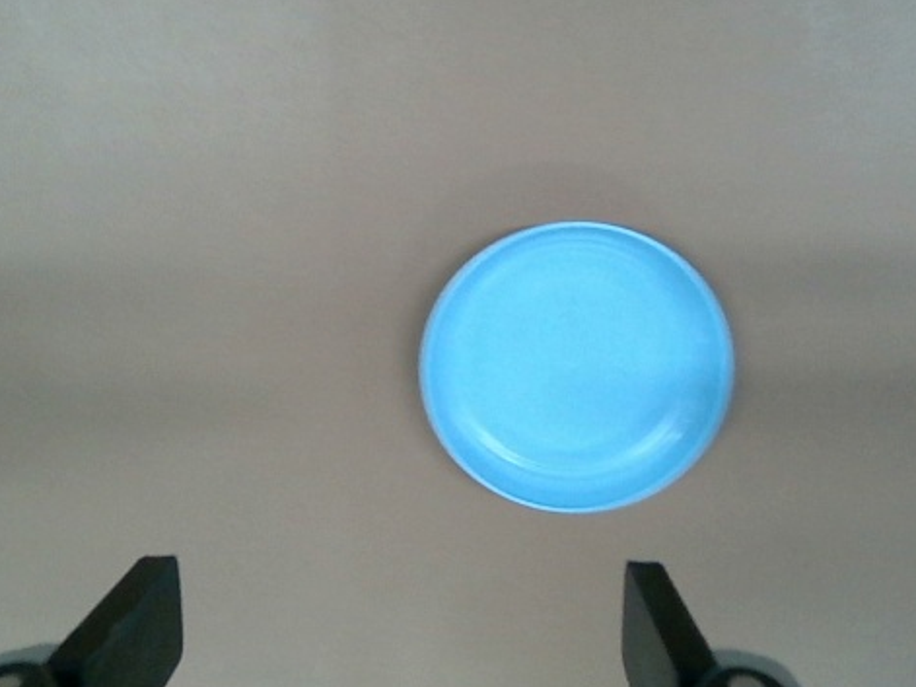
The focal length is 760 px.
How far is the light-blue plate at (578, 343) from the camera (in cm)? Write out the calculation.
Actual span ≈ 20.4 cm
Opposite edges: (421, 366), (732, 366)
Span in pixels = 732 − 421 = 311 px
Depth = focal length × actual span / span in pixels = 760 × 20.4 / 311 = 49.9 cm
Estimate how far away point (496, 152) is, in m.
0.482
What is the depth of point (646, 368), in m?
0.506
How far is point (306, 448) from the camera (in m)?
0.537
